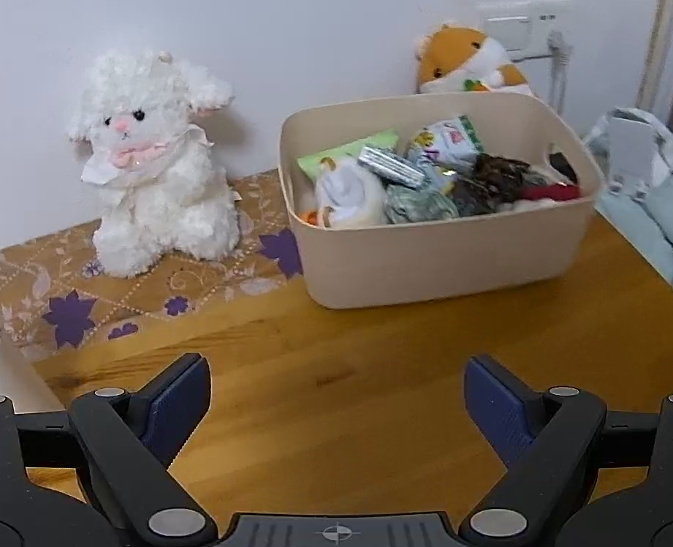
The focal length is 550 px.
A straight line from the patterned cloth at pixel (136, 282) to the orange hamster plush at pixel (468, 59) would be four hundred fifty-six millimetres long.
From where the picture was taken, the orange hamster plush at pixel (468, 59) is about five hundred ninety-one millimetres away.
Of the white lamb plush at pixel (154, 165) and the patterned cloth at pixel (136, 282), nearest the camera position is the white lamb plush.
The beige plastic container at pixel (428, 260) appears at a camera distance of four hundred sixty-eight millimetres.
